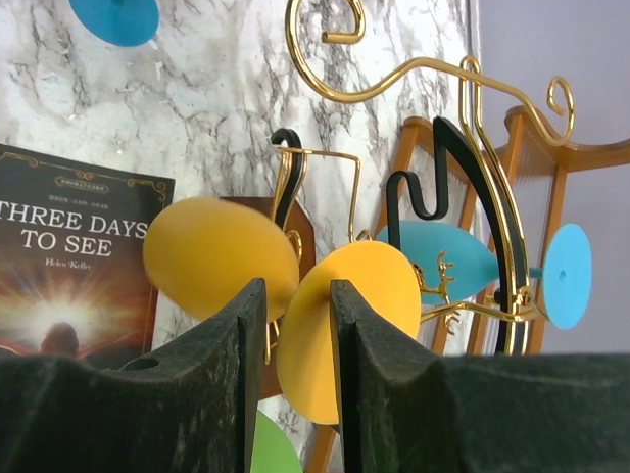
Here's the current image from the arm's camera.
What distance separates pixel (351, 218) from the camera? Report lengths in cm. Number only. 51.5
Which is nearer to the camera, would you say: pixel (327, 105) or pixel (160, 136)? pixel (160, 136)
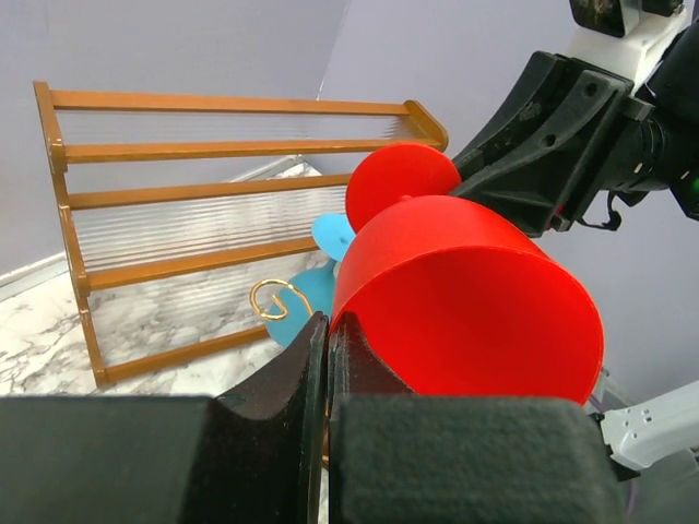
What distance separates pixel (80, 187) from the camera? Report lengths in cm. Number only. 52.8
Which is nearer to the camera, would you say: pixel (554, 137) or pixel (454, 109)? pixel (554, 137)
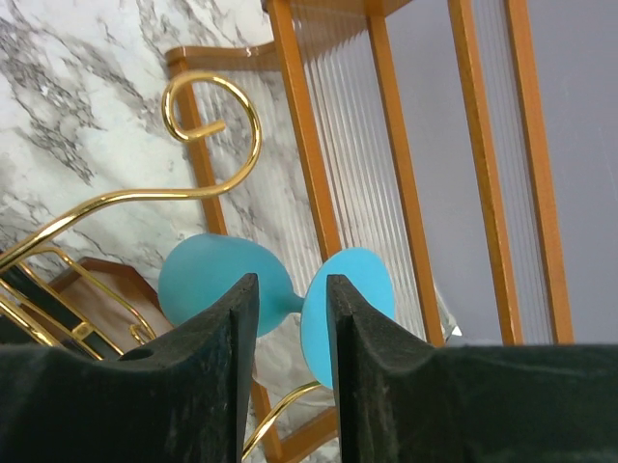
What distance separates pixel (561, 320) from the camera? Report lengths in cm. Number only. 32.3
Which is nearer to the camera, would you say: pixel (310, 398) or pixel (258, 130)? pixel (258, 130)
